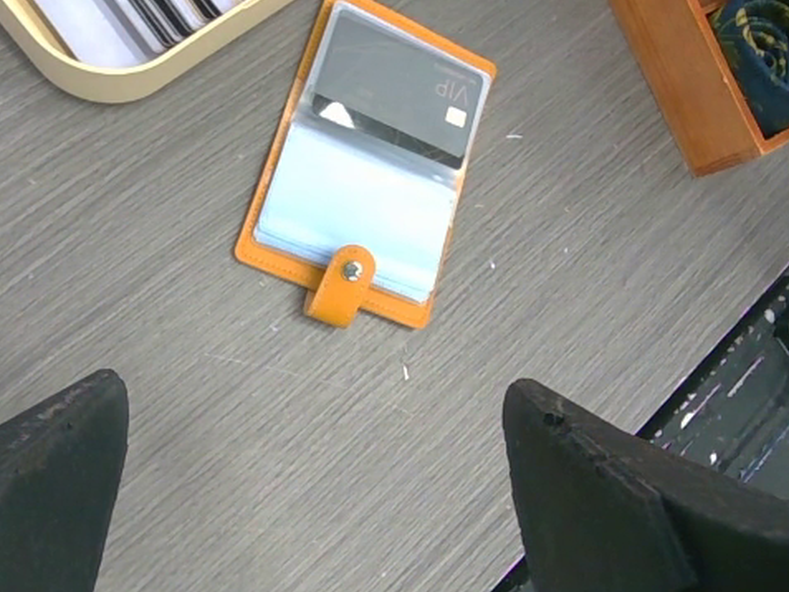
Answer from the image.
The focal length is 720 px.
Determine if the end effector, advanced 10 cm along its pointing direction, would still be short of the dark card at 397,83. yes
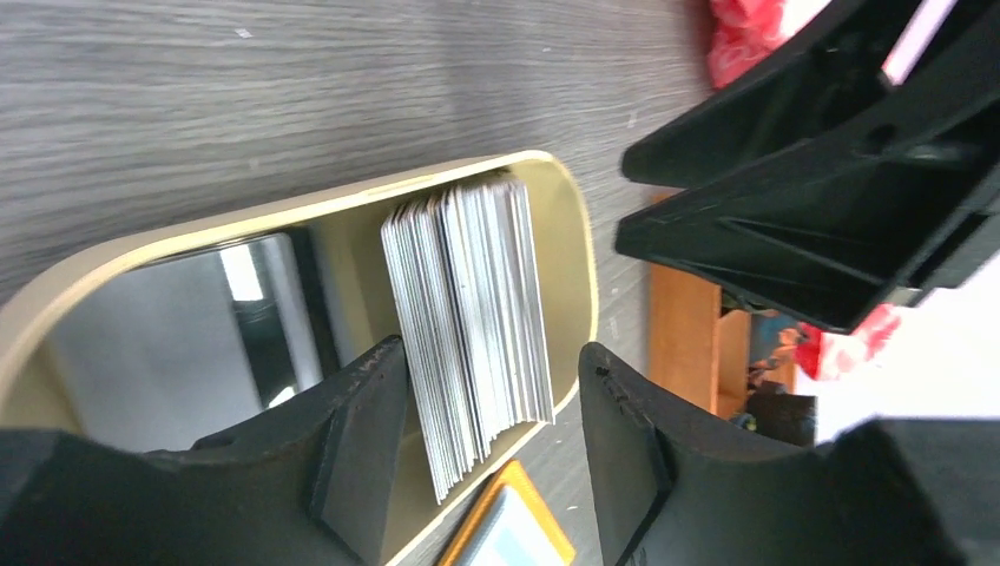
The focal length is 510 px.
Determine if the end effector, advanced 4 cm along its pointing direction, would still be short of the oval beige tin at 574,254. yes
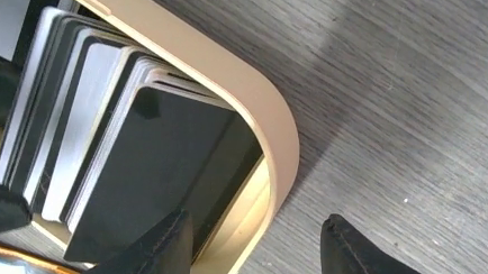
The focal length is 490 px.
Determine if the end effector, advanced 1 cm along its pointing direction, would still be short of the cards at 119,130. yes
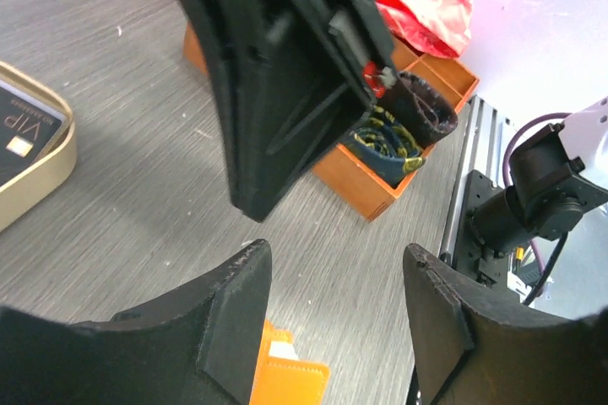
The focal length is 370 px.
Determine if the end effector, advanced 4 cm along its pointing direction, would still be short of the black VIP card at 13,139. yes
